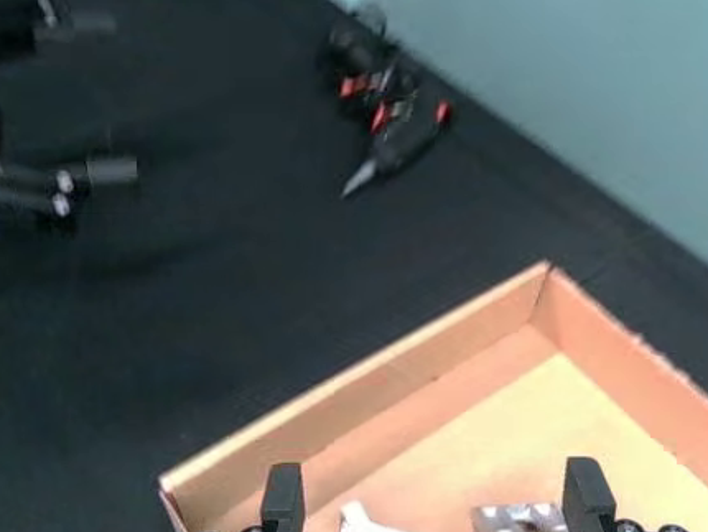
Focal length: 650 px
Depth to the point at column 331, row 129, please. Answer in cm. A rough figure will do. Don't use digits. Forty-five centimetres
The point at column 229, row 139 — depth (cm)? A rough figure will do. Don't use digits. Forty-three centimetres
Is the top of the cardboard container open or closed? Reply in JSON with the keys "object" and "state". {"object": "cardboard container", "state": "open"}
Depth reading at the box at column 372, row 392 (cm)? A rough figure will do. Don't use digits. Twenty-eight centimetres
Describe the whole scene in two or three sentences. A shallow cardboard box sits on a dark surface, with a white item and a shiny silvery item partly visible inside it at the bottom of the view. Two dark gripper fingers reach in from the bottom edge. Farther back are a black object with red parts near a pale blue-green wall, and other dark equipment at the left.
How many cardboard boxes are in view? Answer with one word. One
